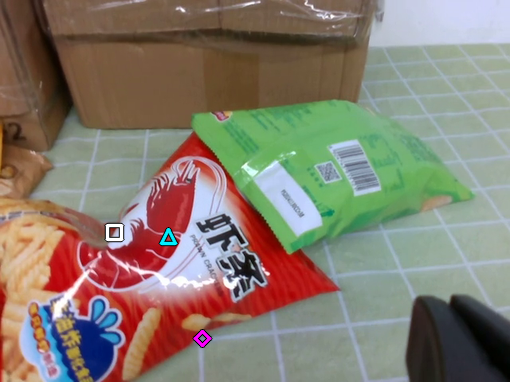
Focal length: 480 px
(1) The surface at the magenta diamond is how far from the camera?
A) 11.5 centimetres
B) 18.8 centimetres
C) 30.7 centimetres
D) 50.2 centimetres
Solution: C)
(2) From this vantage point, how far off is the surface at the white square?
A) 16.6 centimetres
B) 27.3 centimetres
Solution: B)
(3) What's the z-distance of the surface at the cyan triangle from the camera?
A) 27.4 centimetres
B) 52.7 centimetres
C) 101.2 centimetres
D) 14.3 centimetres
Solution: A)
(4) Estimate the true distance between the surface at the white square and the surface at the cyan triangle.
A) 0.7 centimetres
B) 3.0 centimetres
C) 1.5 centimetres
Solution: B)
